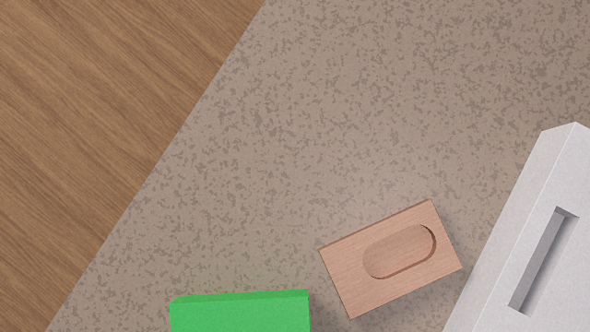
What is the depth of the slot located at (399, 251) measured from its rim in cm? 1.3 centimetres
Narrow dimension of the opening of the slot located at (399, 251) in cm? 2.6 centimetres
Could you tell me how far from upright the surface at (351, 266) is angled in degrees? 90 deg
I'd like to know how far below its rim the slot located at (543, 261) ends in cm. 2.4 centimetres
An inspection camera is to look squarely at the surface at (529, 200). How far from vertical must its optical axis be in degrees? 90 deg
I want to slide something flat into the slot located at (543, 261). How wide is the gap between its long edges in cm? 1.6 centimetres
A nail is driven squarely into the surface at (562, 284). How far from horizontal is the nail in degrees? 90 deg
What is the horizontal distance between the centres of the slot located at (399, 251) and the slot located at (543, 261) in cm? 8.2 centimetres
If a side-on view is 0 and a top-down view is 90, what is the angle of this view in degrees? 87 deg
